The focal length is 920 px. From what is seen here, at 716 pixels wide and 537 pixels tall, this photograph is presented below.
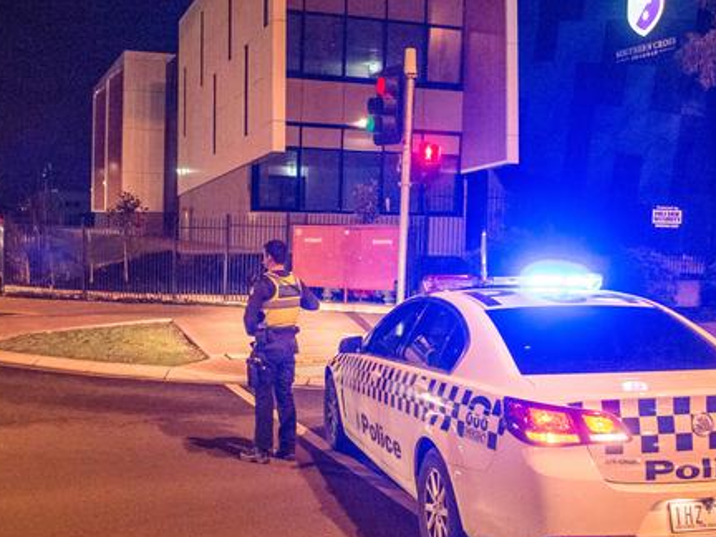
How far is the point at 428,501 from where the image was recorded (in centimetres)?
530

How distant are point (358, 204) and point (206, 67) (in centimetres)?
1184

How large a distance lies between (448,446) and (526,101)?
33206 millimetres

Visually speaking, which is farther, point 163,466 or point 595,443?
point 163,466

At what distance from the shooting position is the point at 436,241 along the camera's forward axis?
103 ft

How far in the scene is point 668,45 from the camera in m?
16.7

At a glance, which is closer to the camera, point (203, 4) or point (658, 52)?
point (658, 52)

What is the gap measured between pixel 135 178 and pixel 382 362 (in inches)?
1851

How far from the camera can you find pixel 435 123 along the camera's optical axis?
31.2m

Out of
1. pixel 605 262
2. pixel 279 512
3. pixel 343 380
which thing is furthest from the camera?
pixel 605 262

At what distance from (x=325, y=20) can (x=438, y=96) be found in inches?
178

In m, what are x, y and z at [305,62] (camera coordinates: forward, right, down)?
(30.23, -1.71, -6.74)

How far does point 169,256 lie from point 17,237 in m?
4.11

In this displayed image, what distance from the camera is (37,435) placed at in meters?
8.66

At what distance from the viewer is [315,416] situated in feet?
32.6

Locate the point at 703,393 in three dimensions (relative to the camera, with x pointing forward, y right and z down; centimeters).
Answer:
(455, 170, 61)

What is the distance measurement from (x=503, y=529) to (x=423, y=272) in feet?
55.9

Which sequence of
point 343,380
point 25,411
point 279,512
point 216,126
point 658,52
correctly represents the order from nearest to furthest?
point 279,512, point 343,380, point 25,411, point 658,52, point 216,126

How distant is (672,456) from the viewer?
4407 millimetres

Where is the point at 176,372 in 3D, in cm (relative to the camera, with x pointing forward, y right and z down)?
(1261, -248, 141)

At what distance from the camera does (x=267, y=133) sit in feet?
84.5

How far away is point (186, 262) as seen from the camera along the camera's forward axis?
87.4 feet
